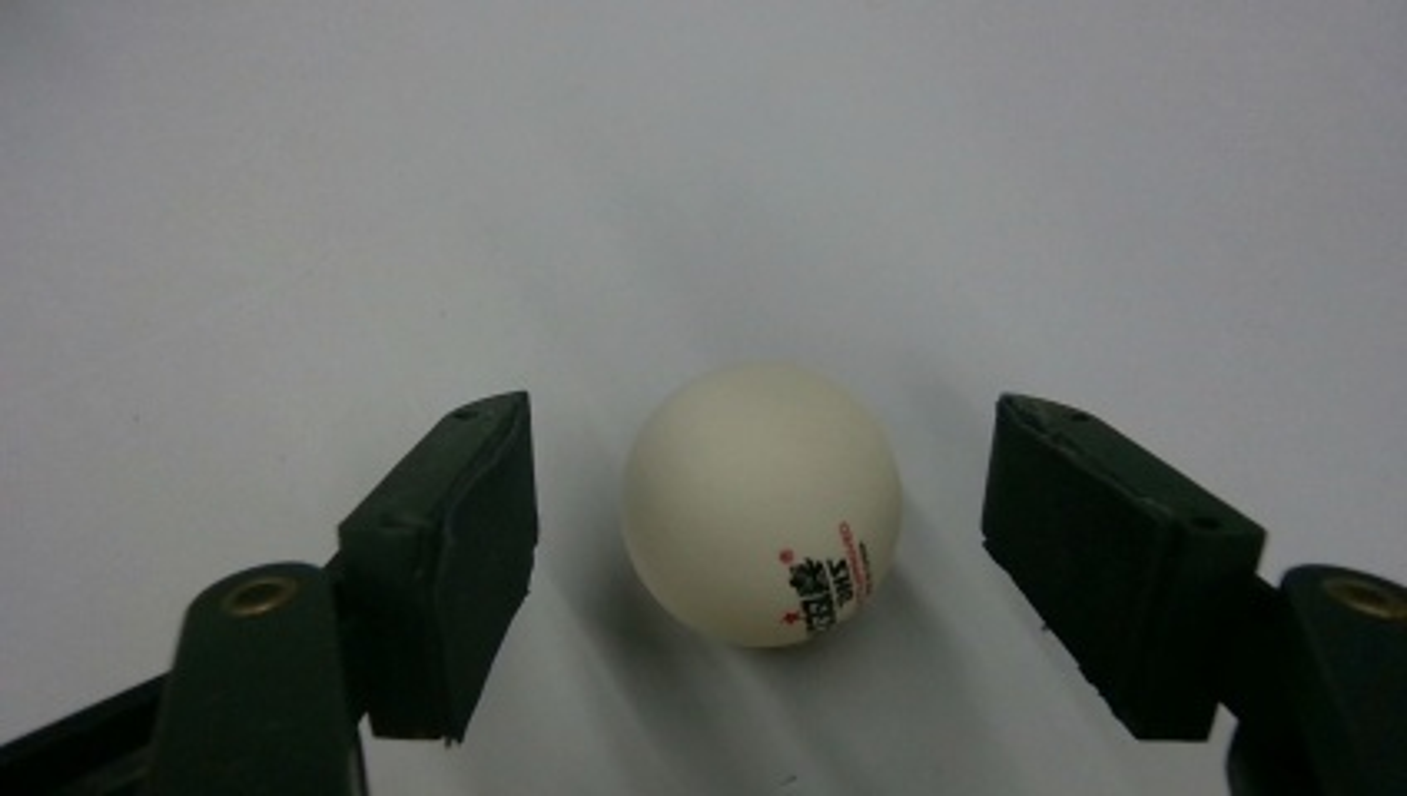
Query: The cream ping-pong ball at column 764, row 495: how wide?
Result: 3.6 centimetres
